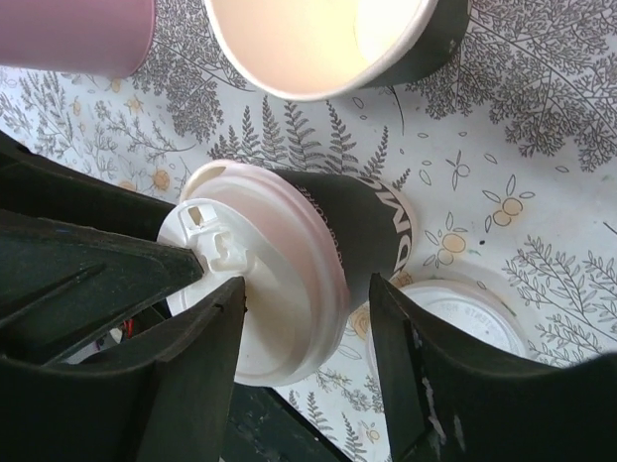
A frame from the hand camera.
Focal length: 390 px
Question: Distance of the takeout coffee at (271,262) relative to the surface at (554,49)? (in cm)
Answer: 16.3 centimetres

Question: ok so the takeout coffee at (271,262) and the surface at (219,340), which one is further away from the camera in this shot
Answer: The takeout coffee at (271,262)

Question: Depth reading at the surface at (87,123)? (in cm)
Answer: 37.6 centimetres

